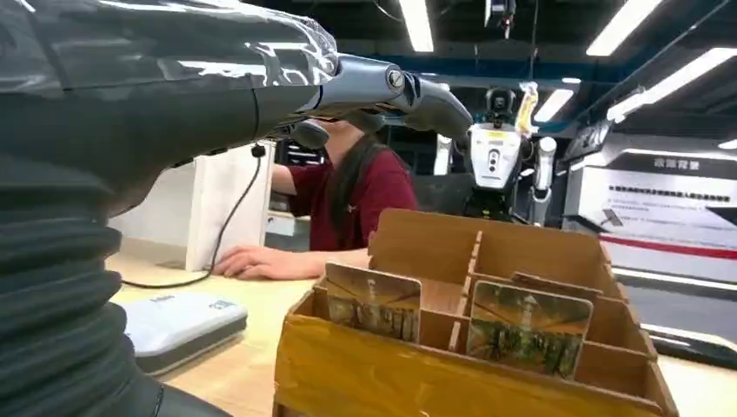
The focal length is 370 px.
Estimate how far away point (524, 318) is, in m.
0.19
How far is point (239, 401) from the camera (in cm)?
25.5
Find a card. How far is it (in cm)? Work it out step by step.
Pixel: (528, 327)
Endpoints: (471, 319), (583, 340)
Apparent span = √((583 - 471)² + (340 - 319)²) = 114 px
Real span ≈ 5.6 cm
Depth = focal length × real span / apparent span = 370 × 5.6 / 114 = 18.2 cm
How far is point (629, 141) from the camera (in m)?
4.70
